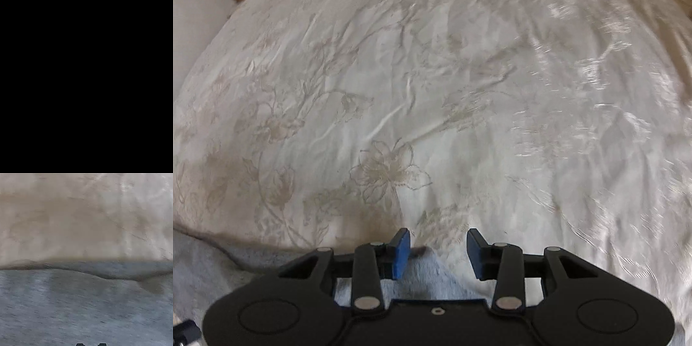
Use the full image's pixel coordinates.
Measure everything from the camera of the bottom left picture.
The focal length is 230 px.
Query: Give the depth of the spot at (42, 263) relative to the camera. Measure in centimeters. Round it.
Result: 30
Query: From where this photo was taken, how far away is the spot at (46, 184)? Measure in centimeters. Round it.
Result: 38
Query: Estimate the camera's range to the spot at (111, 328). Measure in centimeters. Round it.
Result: 26
